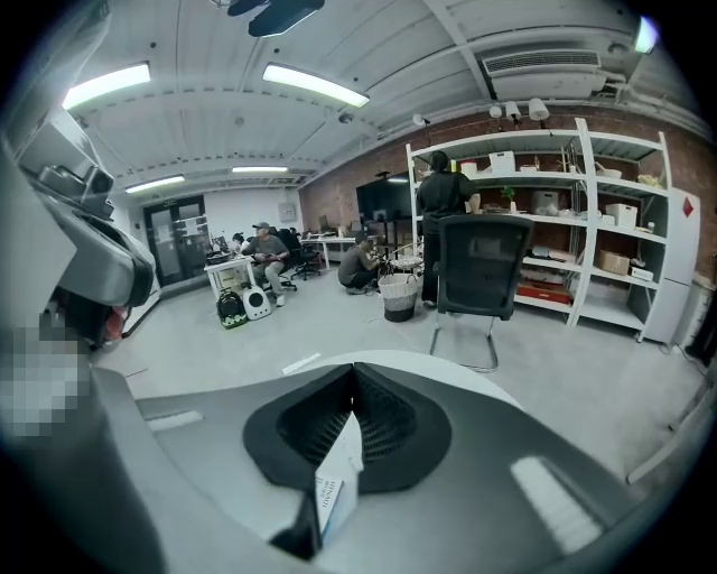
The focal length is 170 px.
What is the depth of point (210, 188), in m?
3.196
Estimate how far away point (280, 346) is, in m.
1.392
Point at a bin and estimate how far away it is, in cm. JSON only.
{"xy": [398, 294], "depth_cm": 151.1}
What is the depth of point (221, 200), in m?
3.782
